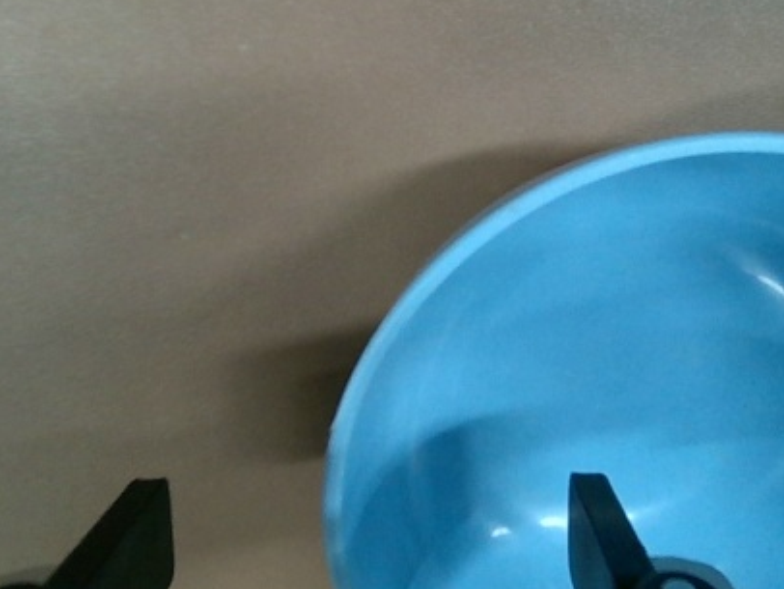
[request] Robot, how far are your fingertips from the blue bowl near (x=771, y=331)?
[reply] 9.6 centimetres
